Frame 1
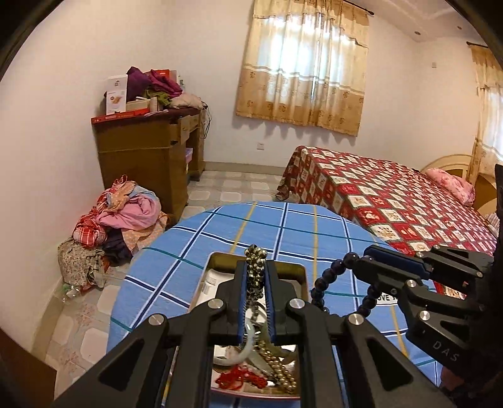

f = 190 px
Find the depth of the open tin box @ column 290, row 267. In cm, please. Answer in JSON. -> {"value_cm": 29}
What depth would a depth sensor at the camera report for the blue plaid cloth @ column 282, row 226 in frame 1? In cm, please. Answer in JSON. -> {"value_cm": 43}
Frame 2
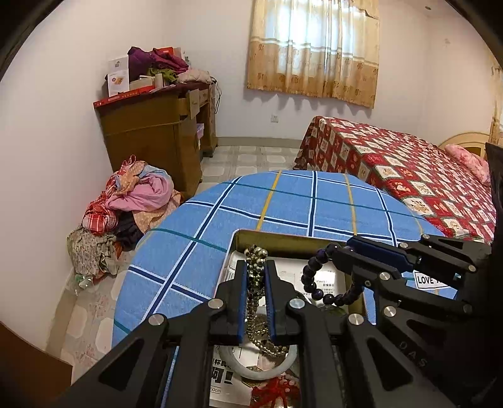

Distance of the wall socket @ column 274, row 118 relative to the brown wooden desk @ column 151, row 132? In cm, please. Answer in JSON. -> {"value_cm": 148}
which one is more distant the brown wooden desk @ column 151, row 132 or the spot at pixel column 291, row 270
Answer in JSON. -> {"value": "brown wooden desk @ column 151, row 132"}
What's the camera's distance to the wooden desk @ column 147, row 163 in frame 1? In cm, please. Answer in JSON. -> {"value_cm": 104}
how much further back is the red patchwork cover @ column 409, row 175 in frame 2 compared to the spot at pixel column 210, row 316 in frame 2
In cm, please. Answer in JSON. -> {"value_cm": 43}
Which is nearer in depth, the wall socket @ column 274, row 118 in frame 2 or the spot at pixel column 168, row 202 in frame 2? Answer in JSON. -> {"value": "spot at pixel column 168, row 202 in frame 2"}
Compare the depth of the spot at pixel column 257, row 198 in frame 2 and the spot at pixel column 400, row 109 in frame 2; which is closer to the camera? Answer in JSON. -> {"value": "spot at pixel column 257, row 198 in frame 2"}
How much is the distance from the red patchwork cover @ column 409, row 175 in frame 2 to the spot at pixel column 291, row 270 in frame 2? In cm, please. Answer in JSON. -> {"value_cm": 60}
